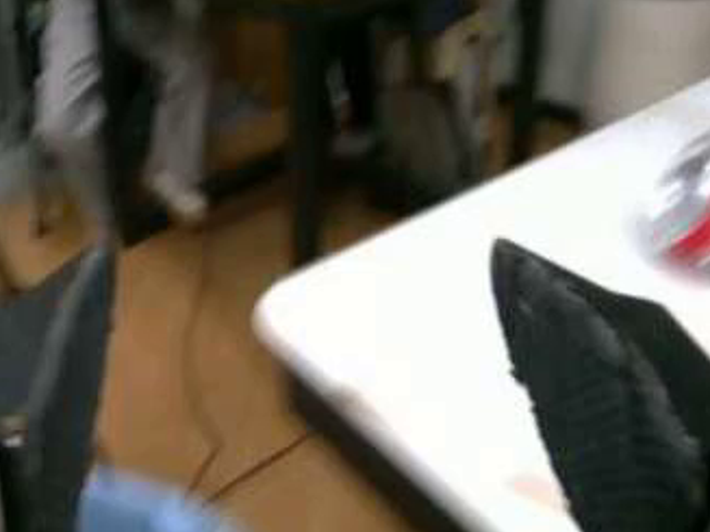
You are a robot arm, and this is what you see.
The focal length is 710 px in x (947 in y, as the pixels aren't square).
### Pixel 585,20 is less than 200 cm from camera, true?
No.

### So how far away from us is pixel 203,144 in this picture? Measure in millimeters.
Looks like 2077 mm.

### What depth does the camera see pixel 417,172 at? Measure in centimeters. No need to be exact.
213 cm, roughly.

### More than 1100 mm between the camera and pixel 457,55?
Yes.

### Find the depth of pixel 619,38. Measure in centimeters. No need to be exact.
I'd say 225 cm.

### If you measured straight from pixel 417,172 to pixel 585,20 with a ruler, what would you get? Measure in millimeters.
Best guess: 1044 mm.

